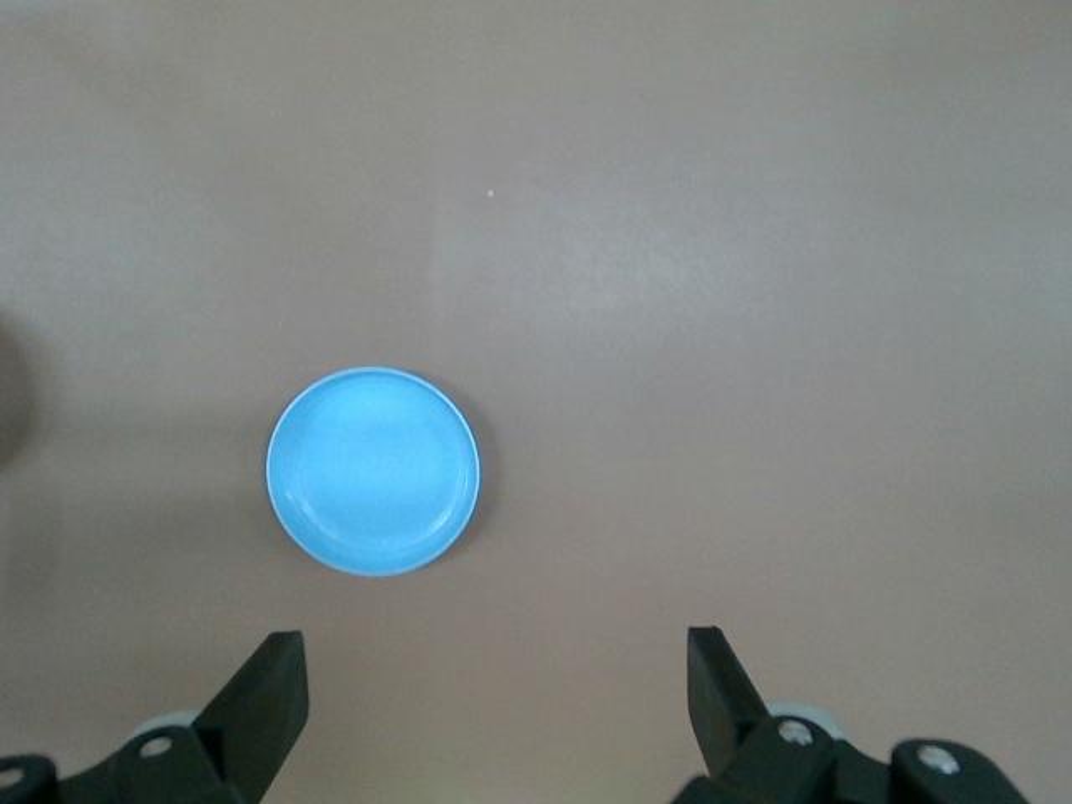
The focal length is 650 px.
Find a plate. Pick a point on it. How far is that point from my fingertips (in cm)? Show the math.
Where the fingertips would meet: at (497, 640), depth: about 16.4 cm
Plate: at (374, 459), depth: about 61.8 cm
Forward = object depth - fingertip depth = 61.8 - 16.4 = 45.4 cm
Right of the fingertips: about -14.7 cm
Down from the fingertips: about -0.7 cm
Distance = sqrt(forward^2 + right^2 + down^2) = sqrt(45.4^2 + (-14.7)^2 + (-0.7)^2) = 47.7 cm
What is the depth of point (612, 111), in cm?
60.3
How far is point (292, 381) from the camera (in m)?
0.614
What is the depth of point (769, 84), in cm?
60.9
